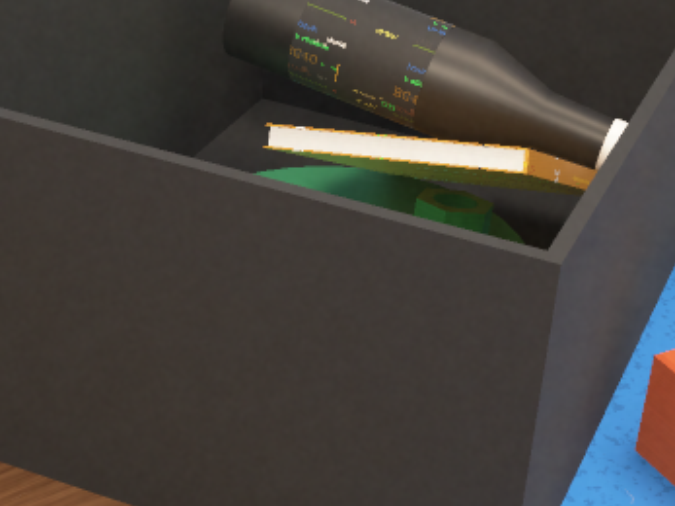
1. Depth reading at the bottle near x=403, y=65? I need it in cm. A rough figure will do.
It's roughly 82 cm from the lens.
2. distance from camera to the book near x=436, y=156? I need it in cm. A rough figure will do.
Maybe 73 cm.
3. Estimate the distance between the camera and the spot at x=407, y=327. I need it in cm. A rough figure will do.
Estimated at 57 cm.
4. Work out how far the spot at x=121, y=185 is from the camera's viewpoint. I need it in cm. A rough figure will do.
I'd say 60 cm.
5. camera to the spot at x=576, y=460 distance pls
I need it in cm. A rough figure will do.
Roughly 70 cm.
6. Which is farther from the spot the photo was taken from, the spot at x=670, y=144 or the spot at x=228, y=399?
I think the spot at x=670, y=144.
7. What depth would a depth sensor at the camera report for the spot at x=522, y=80? I need it in cm. A rough figure will do.
Close to 82 cm.
